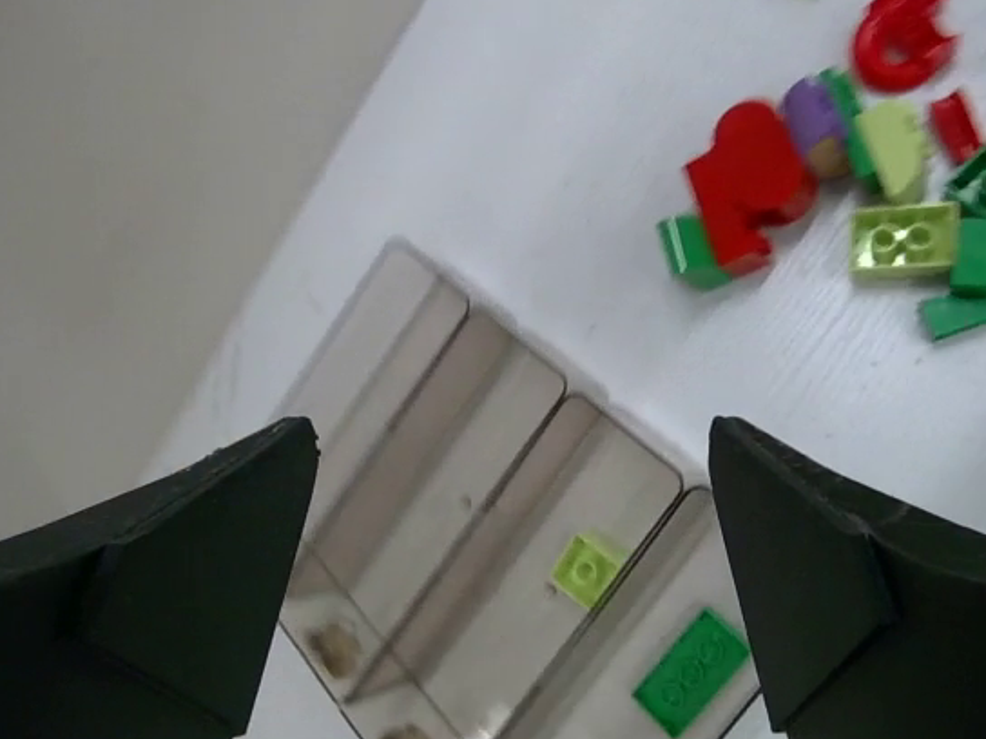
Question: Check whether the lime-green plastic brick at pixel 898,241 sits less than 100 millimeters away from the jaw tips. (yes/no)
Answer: no

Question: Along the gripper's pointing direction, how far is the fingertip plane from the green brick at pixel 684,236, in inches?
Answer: 8.0 inches

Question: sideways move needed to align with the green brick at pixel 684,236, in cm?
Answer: 8.5 centimeters to the right

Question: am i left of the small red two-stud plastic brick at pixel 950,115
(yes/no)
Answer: yes

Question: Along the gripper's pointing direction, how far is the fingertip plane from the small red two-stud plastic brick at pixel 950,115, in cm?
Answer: 23.4 centimeters

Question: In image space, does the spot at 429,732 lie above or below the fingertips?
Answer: below

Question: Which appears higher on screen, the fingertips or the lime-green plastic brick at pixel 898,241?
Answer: the lime-green plastic brick at pixel 898,241

